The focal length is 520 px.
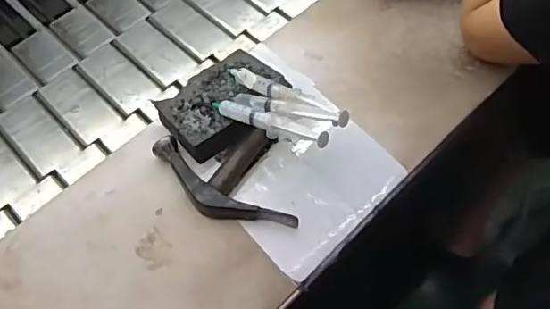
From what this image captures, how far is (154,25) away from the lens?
0.762m

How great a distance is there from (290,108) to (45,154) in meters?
0.337

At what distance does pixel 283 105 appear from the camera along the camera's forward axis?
51.1 centimetres

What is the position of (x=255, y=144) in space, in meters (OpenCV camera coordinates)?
(-0.021, -0.011, 0.573)

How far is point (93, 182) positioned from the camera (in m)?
0.571

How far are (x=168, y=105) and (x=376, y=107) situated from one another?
0.236 m

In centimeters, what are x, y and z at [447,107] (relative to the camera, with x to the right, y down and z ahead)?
(19.6, -5.3, 59.4)

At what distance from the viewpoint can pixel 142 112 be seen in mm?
685

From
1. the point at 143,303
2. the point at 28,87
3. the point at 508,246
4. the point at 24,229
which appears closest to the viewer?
the point at 143,303

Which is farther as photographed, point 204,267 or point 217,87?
point 217,87

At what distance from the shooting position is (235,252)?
1.685ft

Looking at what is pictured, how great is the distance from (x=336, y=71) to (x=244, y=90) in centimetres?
12.6

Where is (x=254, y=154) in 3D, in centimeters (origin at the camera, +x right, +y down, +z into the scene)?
(-2.3, 0.0, 56.9)

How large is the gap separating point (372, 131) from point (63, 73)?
43.2 cm

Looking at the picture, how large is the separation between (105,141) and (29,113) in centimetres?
11.9

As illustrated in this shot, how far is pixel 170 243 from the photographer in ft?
1.708

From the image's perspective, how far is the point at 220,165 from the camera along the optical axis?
1.859 ft

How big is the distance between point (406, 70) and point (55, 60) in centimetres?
47.9

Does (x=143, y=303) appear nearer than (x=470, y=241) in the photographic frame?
Yes

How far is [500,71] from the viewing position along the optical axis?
61.8 centimetres

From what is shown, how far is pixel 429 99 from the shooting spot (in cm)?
60.1

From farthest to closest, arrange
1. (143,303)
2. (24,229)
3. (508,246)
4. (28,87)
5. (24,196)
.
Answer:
(508,246) > (28,87) > (24,196) > (24,229) > (143,303)
